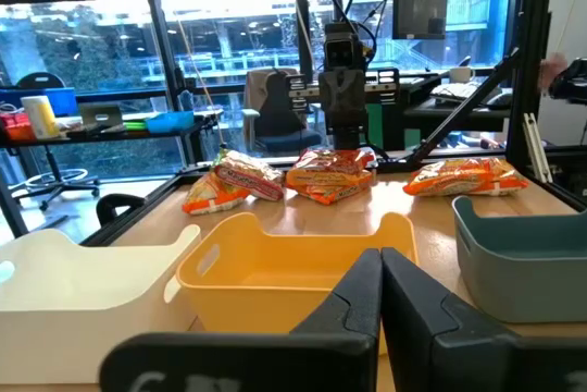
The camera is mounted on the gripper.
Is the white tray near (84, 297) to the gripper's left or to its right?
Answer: left
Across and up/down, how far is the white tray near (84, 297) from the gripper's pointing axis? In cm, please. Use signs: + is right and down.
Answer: (-29.3, 17.3)
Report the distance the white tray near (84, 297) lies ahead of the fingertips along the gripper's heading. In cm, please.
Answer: 22.1
